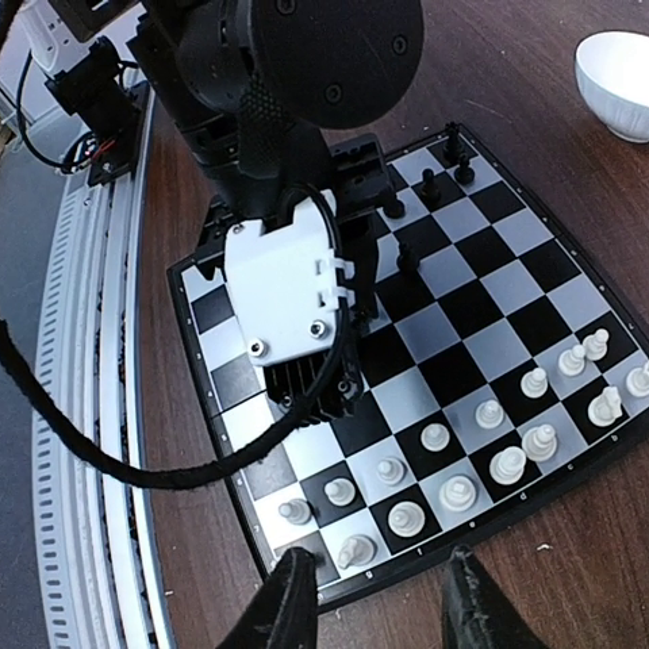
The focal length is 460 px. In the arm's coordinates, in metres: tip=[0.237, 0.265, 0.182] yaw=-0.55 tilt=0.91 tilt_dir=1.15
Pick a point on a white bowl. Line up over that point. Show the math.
White bowl: at (644, 88)
Where the gripper would land: (424, 554)
Offset right in the image: about 0.234 m
Offset up in the image: about 0.347 m
Image right, in the arm's axes = (cos(yaw), sin(yaw)) = (cos(-0.55), sin(-0.55)) = (0.853, -0.523)
Image up, in the arm's axes = (-sin(yaw), cos(yaw)) = (0.523, 0.853)
Move = offset right * image right + offset up * image up = 0.234 * (0.853, -0.523) + 0.347 * (0.523, 0.853) = (0.381, 0.174) m
New position = tip + move = (0.237, 0.265) + (0.381, 0.174) = (0.618, 0.439) m
Length of the move = sqrt(0.381^2 + 0.174^2) = 0.419 m
Lined up to begin with (within 0.02 m)? 0.419 >= 0.02, so no
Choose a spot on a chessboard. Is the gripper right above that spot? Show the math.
Chessboard: at (503, 296)
Where the gripper would land: (424, 554)
Offset right in the image: about 0.059 m
Offset up in the image: about 0.152 m
Image right, in the arm's axes = (cos(yaw), sin(yaw)) = (cos(-0.55), sin(-0.55)) = (0.853, -0.523)
Image up, in the arm's axes = (-sin(yaw), cos(yaw)) = (0.523, 0.853)
Move = offset right * image right + offset up * image up = 0.059 * (0.853, -0.523) + 0.152 * (0.523, 0.853) = (0.130, 0.099) m
New position = tip + move = (0.237, 0.265) + (0.130, 0.099) = (0.367, 0.364) m
Length of the move = sqrt(0.130^2 + 0.099^2) = 0.163 m
Lined up (within 0.02 m)? 0.163 >= 0.02, so no
